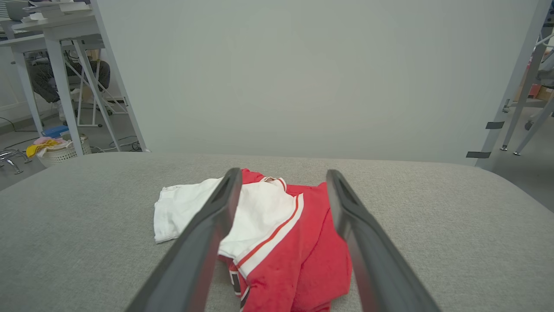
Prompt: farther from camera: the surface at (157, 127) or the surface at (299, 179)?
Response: The surface at (157, 127) is further.

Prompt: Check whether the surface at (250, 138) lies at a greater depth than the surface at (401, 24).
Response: Yep

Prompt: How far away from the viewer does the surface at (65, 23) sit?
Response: 83.6 cm, roughly.

